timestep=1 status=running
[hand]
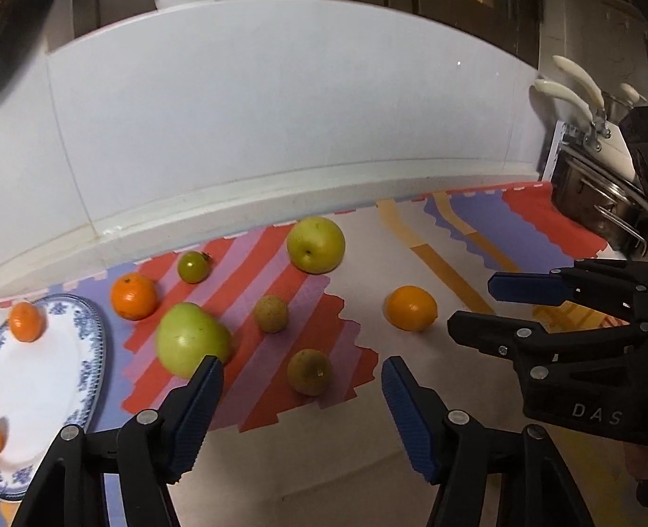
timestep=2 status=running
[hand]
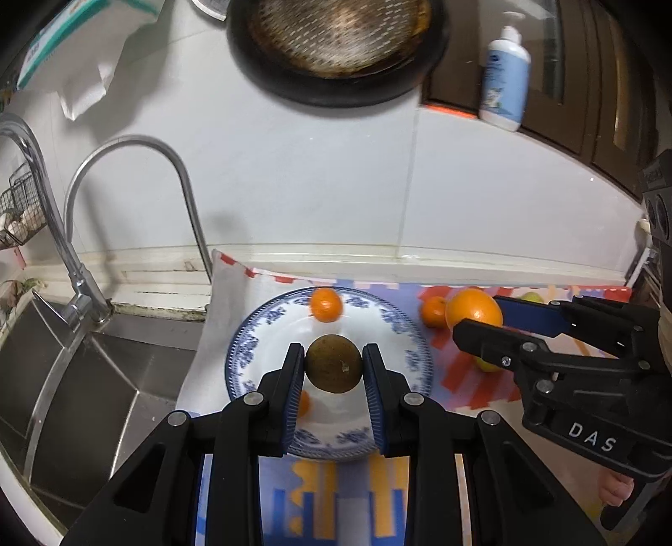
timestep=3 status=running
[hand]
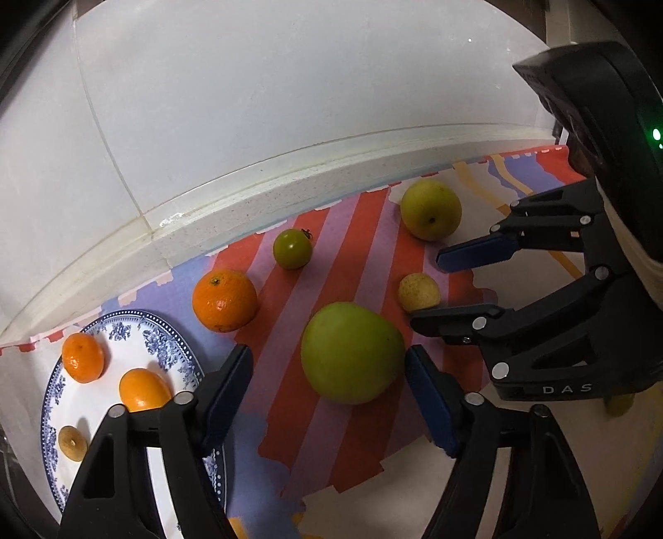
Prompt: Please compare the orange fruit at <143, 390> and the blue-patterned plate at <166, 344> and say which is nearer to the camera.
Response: The orange fruit.

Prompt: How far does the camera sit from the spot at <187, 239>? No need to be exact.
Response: 7 in.

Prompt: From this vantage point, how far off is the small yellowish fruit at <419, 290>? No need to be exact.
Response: 6 in.

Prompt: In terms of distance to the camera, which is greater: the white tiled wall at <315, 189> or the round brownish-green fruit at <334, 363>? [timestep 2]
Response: The white tiled wall.

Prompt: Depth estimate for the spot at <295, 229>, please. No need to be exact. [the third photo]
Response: 7 in.

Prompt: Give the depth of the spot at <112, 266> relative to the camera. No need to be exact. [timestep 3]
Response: 6 in.

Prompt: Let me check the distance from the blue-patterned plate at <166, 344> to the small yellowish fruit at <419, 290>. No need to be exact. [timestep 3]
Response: 7 in.

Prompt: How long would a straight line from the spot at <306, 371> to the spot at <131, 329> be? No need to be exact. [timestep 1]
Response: 6 in.

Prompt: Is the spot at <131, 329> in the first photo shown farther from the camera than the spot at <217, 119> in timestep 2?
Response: No.

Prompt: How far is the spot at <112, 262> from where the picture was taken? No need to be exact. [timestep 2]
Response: 14 in.

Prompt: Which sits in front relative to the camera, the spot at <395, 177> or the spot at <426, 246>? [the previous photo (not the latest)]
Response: The spot at <395, 177>.

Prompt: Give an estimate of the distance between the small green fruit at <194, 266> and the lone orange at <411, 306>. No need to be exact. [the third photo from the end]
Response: 7 in.

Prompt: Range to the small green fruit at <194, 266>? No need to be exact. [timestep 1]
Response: 9 in.

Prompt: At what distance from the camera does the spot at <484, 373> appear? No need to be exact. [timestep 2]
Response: 10 in.

